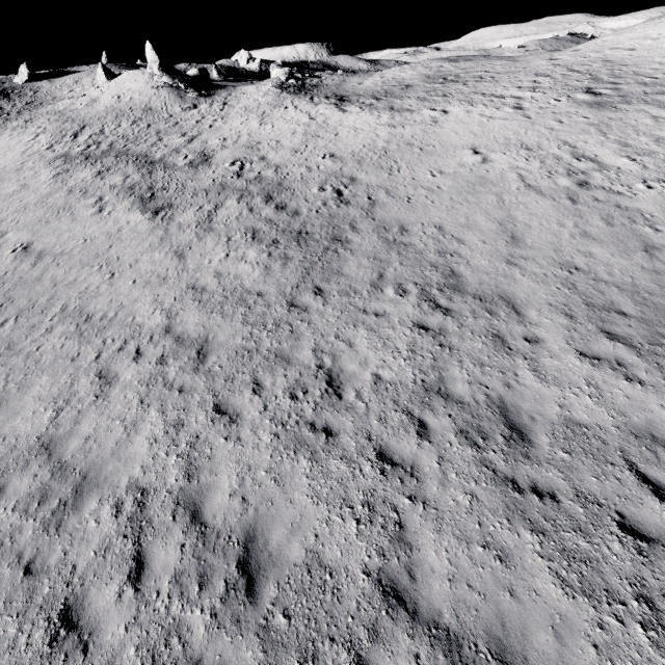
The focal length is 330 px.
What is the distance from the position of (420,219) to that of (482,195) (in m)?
3.50

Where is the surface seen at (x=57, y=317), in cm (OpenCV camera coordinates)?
(-965, -53, 1168)

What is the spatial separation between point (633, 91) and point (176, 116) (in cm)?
3634

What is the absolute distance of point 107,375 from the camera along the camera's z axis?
9.36 meters

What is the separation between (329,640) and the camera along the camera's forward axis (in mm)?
4793

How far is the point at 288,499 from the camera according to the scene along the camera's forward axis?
6.36 m

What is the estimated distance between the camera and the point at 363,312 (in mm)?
10203

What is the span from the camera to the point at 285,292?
37.0ft

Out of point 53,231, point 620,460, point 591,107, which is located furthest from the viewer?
point 591,107

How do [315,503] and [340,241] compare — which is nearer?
[315,503]

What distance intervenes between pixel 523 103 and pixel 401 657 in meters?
29.2

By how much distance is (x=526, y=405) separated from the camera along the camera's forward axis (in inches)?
292

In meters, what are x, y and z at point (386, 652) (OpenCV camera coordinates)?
(0.75, 4.47, 4.65)

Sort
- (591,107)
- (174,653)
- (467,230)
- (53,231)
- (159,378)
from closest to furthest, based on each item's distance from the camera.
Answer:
(174,653) < (159,378) < (467,230) < (53,231) < (591,107)

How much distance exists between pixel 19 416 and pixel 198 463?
5523mm

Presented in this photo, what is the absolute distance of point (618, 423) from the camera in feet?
22.6

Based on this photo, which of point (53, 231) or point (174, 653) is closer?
point (174, 653)

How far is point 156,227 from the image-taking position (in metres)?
15.8

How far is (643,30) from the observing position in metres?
27.2

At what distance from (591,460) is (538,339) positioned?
3361mm

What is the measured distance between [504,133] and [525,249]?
477 inches

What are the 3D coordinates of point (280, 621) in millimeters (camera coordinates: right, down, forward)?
(-790, 4355, 5004)

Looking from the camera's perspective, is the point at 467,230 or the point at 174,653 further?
the point at 467,230
